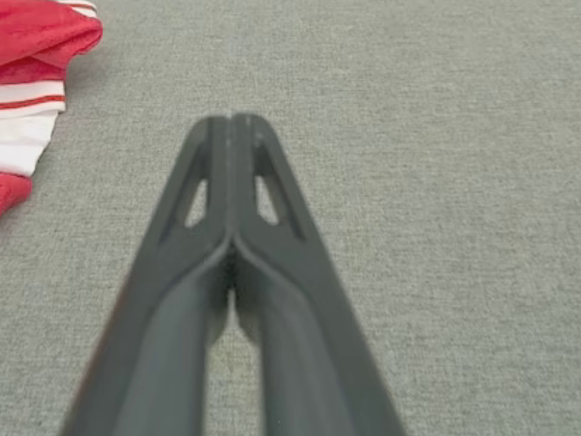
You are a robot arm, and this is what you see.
Input: how far away is point column 145, row 20 from the camera in this shot
Output: About 39.6 cm.
Input: What's the range from the camera to point column 549, row 236?
Output: About 27.9 cm.
Input: Let me know the depth of point column 448, row 124.
Output: About 32.1 cm.
Input: Estimate depth: point column 514, row 35.
Output: About 37.4 cm.
Input: What is the depth value of point column 417, row 37?
Output: About 37.3 cm.
